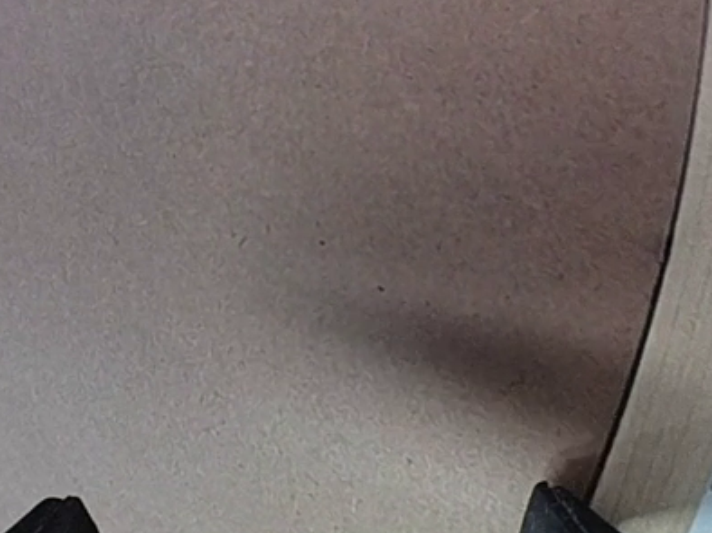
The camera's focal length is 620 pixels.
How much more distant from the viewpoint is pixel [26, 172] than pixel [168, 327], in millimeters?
36 mm
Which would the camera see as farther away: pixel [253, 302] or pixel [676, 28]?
pixel [253, 302]
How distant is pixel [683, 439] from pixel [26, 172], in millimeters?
222 mm
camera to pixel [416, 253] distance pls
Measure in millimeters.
127 mm
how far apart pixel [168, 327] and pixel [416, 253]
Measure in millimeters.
81 mm
